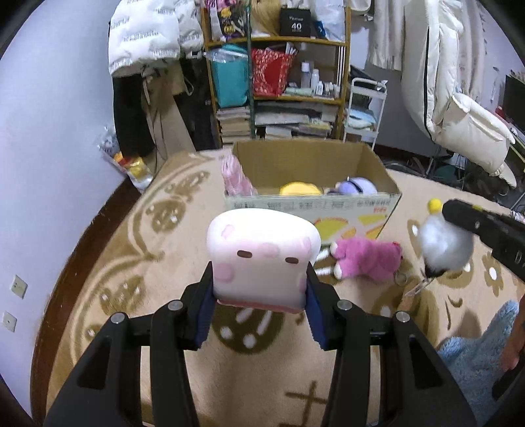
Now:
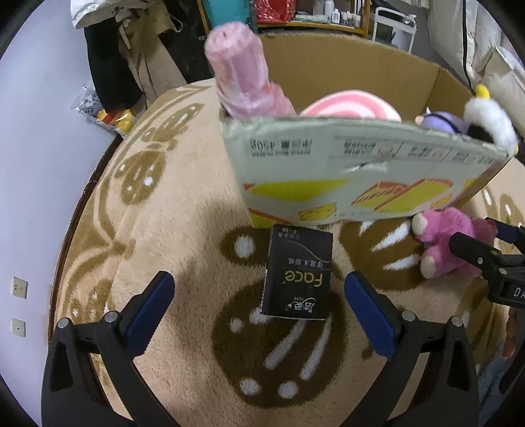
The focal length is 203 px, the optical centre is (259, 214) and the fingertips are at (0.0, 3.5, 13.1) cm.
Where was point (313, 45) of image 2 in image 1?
[275, 144]
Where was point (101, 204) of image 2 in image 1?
[135, 228]
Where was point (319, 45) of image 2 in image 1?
[279, 144]
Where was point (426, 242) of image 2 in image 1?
[338, 258]
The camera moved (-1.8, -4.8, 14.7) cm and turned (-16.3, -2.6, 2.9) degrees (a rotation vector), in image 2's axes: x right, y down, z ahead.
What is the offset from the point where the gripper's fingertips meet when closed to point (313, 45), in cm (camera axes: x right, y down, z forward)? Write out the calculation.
Same point in image 1: (275, 144)
Lens distortion: too large to triangulate
Depth ~ 13.7 cm
Right of the camera ~ 5.1 cm
Down from the camera ~ -15.9 cm
Offset = (right, down, depth) - fingertips = (5.1, -15.9, 13.7) - (0.0, 3.5, 13.1) = (5.1, -19.4, 0.6) cm
Between the fingers? no
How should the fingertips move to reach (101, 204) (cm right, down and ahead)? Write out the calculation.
Same point in image 1: (135, 228)
Lens distortion: too large to triangulate
Depth ~ 22.6 cm
Right of the camera ~ -22.6 cm
Down from the camera ~ -1.5 cm
Offset = (right, down, depth) - fingertips = (-22.6, -1.5, 22.6) - (0.0, 3.5, 13.1) = (-22.6, -5.0, 9.5) cm
Between the fingers? no
